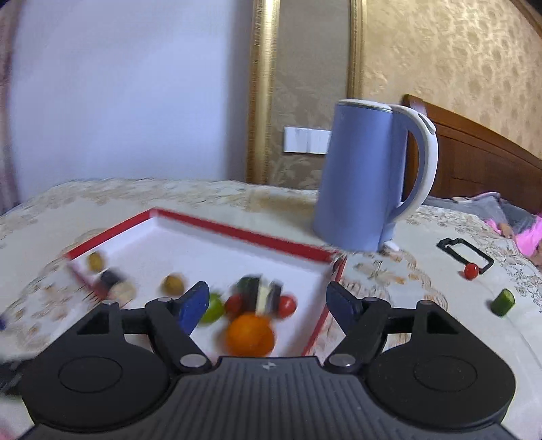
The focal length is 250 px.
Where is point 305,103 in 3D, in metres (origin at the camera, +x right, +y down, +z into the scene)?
(0.132, -0.424, 0.808)

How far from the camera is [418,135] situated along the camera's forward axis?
10.94 inches

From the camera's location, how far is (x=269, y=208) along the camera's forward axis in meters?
0.520

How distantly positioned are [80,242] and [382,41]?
1195mm

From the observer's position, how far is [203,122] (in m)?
0.875

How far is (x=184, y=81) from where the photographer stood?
79.8cm

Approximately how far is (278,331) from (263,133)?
720 mm

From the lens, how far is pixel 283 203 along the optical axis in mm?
552

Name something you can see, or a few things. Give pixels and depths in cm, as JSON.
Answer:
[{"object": "blue kettle", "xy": [369, 172], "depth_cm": 33.7}, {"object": "small red tomato", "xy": [471, 270], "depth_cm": 30.5}, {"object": "black clip", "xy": [464, 252], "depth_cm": 38.6}, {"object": "red box", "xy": [244, 233], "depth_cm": 34.9}]

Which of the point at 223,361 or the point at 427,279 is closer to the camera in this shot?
the point at 223,361

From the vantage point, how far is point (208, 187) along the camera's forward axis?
0.625 meters

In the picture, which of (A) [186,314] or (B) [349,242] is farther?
(B) [349,242]

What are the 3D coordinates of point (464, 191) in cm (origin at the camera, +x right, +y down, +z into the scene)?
(96.2, -16.5, 96.1)

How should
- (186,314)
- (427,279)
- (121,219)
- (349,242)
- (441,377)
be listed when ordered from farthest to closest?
1. (121,219)
2. (349,242)
3. (427,279)
4. (186,314)
5. (441,377)

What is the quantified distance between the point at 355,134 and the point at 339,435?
1.180ft

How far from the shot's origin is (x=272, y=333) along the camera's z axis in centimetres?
19.9

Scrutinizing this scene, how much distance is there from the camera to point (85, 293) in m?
0.248

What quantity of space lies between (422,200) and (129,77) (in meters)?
1.026
